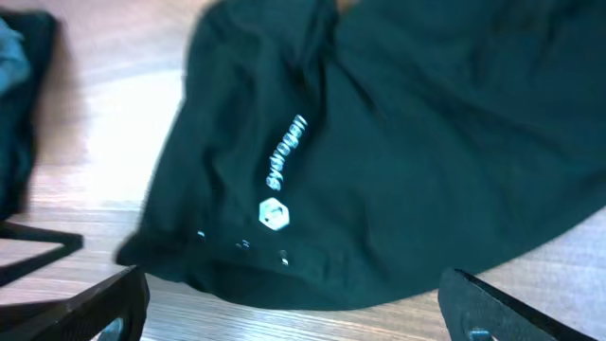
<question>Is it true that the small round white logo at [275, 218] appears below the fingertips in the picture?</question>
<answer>no</answer>
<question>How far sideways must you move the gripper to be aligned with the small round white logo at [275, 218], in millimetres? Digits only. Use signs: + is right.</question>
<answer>-22</answer>
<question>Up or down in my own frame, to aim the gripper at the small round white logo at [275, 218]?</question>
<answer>down</answer>
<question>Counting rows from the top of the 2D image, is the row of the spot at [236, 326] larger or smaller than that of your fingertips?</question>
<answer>larger</answer>
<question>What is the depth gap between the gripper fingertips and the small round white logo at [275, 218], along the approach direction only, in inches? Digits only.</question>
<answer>5.8</answer>
